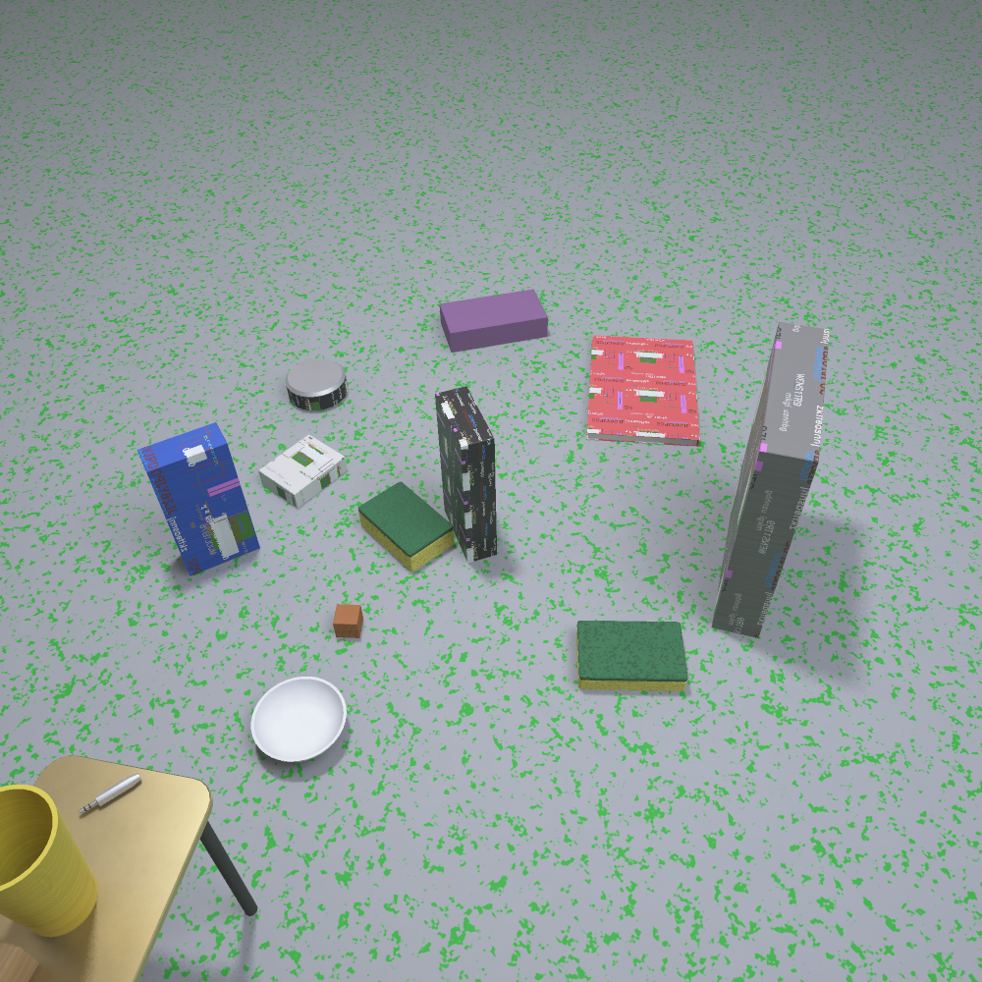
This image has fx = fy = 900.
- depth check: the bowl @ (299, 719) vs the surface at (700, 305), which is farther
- the surface at (700, 305)
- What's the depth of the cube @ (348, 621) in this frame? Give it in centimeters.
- approx. 99.1 centimetres
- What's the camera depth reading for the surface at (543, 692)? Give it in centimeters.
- approx. 95.5 centimetres
